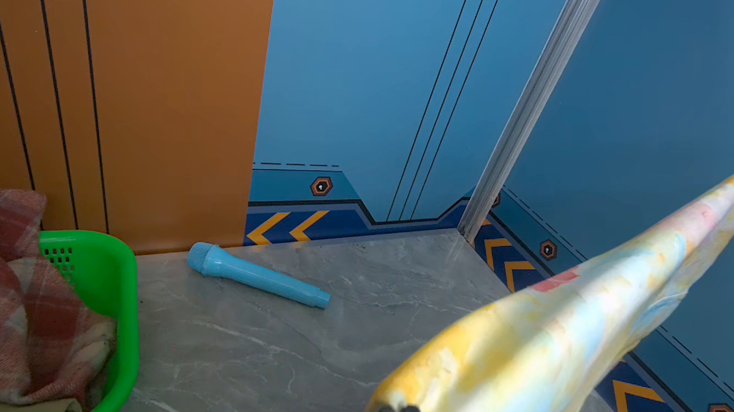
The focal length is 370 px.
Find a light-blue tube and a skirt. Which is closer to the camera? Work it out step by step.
Light-blue tube: at (257, 274), depth ≈ 60.4 cm
Skirt: at (559, 352), depth ≈ 12.9 cm
Depths: 12.9 < 60.4
Answer: skirt
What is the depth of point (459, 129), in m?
0.828
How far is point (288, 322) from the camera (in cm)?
59.2
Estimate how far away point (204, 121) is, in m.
0.549
